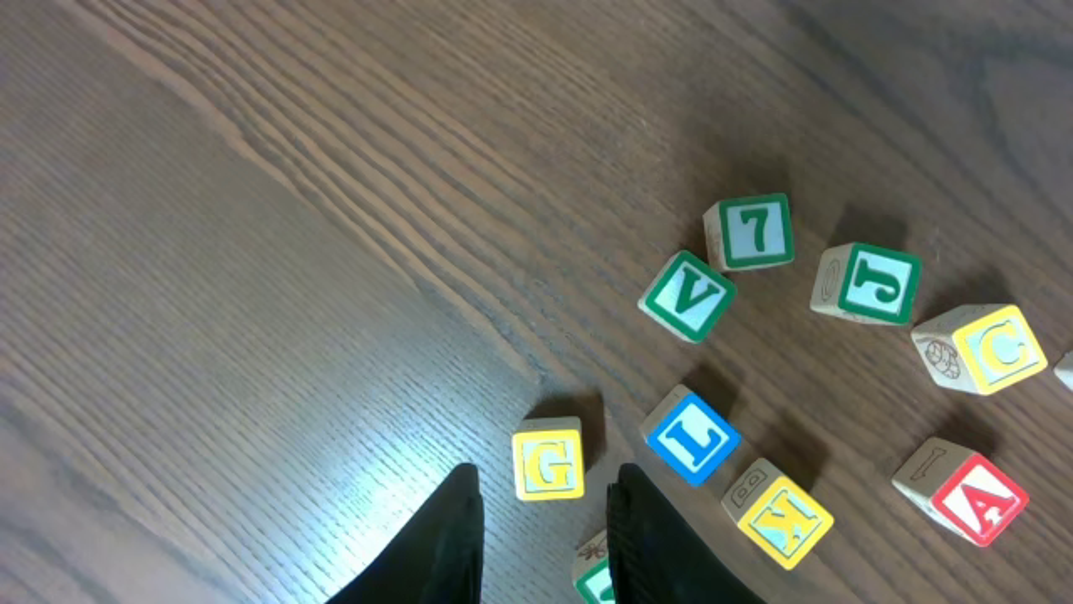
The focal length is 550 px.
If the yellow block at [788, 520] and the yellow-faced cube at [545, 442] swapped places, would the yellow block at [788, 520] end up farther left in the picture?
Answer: yes
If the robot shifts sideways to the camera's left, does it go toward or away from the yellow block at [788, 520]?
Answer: away from
